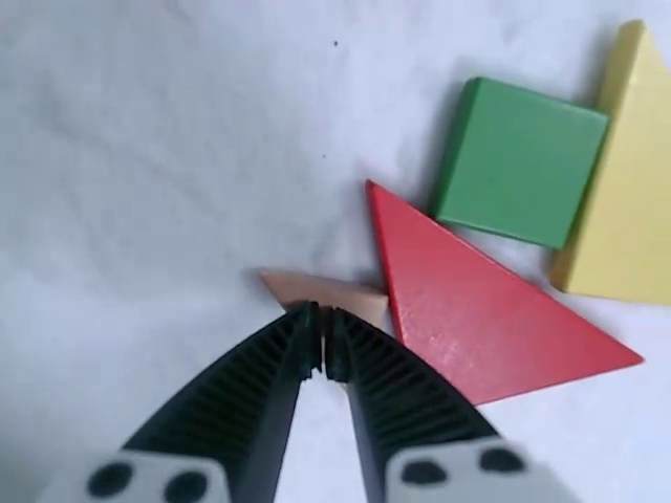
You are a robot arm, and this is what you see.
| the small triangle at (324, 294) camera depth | 4.9 inches. |
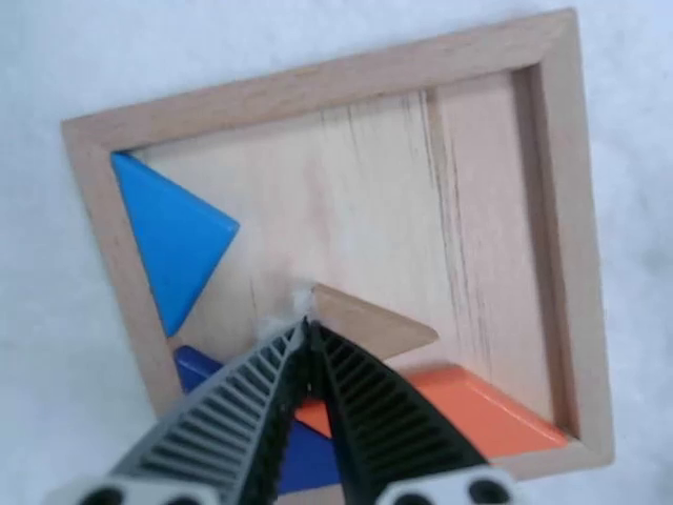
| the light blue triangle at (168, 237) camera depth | 4.3 inches. |
